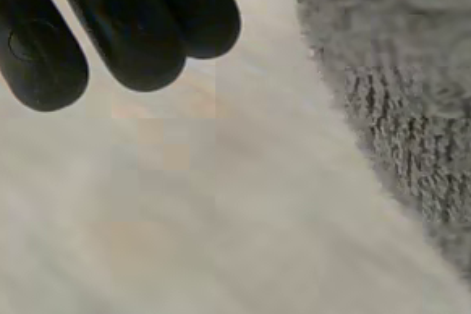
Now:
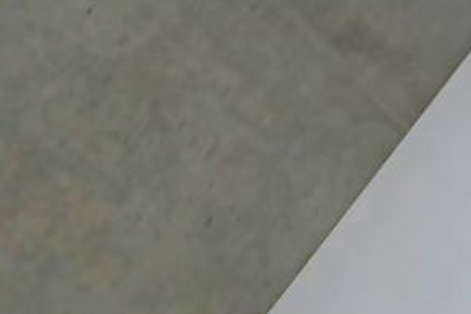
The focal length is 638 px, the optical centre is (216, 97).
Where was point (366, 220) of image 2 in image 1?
out of view
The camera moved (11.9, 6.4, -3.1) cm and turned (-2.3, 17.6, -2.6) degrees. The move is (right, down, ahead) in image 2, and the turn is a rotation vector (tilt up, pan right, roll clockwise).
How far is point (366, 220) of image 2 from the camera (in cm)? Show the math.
In image 1: out of view, so can't triangulate
Estimated depth ≈ 57.9 cm
